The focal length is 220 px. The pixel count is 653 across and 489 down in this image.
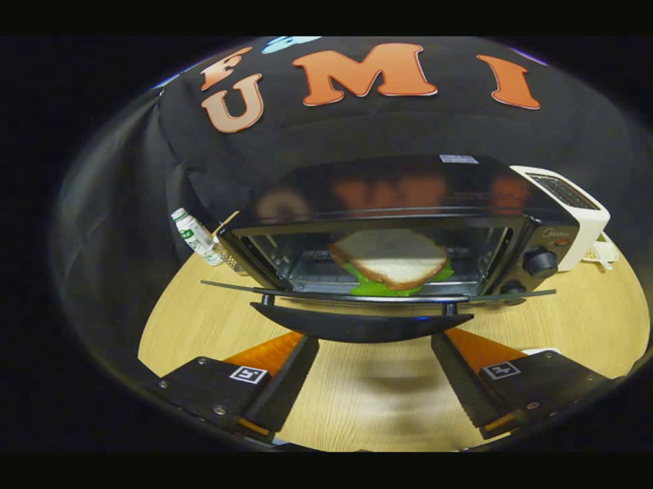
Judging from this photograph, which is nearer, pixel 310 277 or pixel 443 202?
pixel 443 202

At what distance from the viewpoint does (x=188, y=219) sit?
49.3 centimetres

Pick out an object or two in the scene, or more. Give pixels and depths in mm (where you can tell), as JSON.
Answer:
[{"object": "wooden table", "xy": [585, 320]}, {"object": "black toaster oven", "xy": [408, 196], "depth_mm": 203}, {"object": "small white bottle", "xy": [196, 236], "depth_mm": 522}, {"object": "white pop-up toaster", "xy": [575, 210]}, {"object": "curved black handle", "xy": [361, 326]}]

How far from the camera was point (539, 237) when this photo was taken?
12.5 cm

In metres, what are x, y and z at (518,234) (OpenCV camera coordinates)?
(0.161, -0.012, 0.138)

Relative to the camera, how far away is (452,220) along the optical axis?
16.0 centimetres

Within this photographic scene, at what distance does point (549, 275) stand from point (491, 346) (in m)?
0.147

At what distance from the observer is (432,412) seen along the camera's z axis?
0.565 ft

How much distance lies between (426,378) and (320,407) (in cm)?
15.5

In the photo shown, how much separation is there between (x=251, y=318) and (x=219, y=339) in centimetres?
9.7

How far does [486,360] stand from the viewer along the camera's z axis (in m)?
0.073

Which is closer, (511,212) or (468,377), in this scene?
(468,377)

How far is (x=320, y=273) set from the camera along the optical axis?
0.378 m

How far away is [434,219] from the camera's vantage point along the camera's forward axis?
166 mm

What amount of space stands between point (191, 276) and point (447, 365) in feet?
2.428

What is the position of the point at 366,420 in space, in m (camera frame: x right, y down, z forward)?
(0.033, 0.258, 0.195)

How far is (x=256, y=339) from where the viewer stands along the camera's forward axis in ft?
1.180
